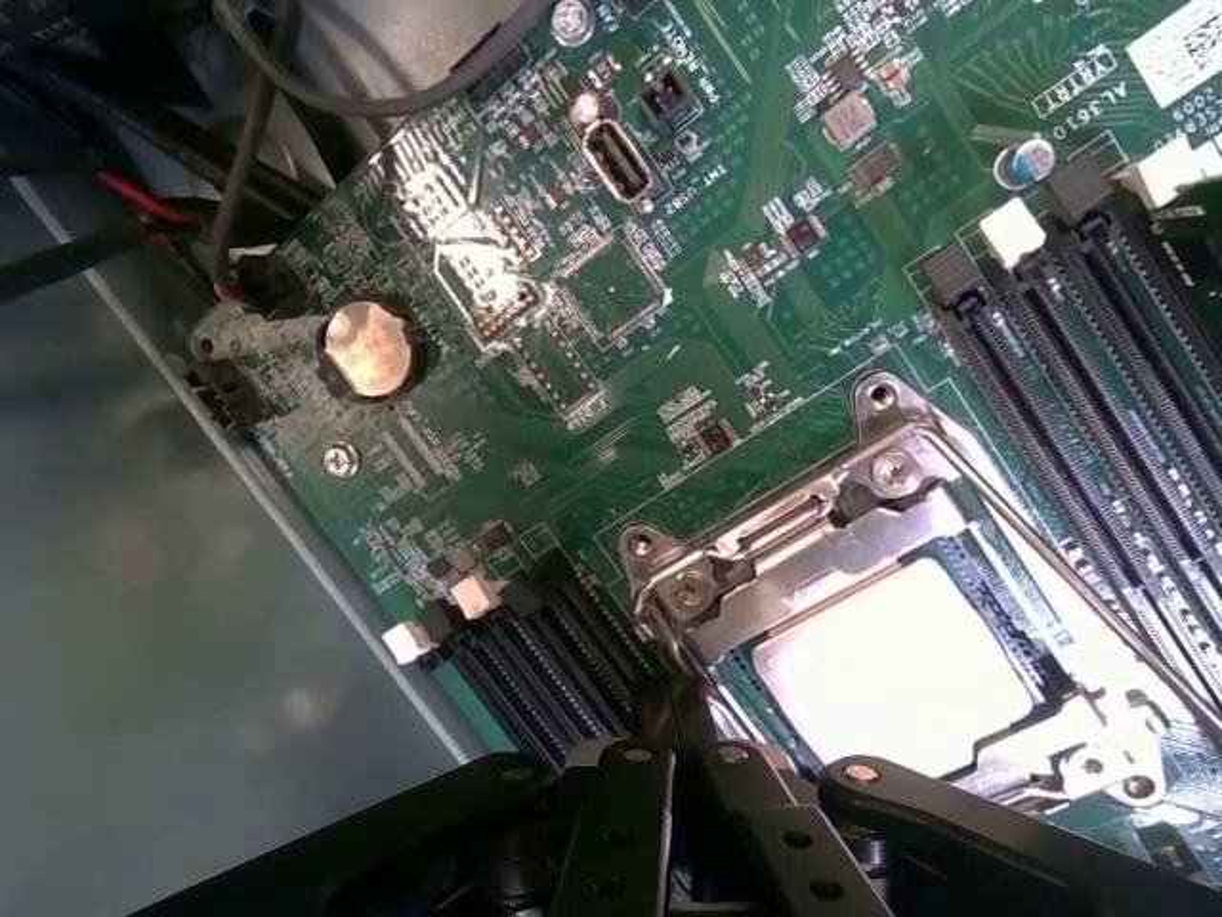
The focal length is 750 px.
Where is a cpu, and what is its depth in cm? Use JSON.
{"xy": [917, 669], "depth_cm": 14.7}
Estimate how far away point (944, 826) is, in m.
0.086
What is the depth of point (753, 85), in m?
0.133
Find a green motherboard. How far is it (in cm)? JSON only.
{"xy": [575, 287], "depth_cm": 14.9}
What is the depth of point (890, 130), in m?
0.130
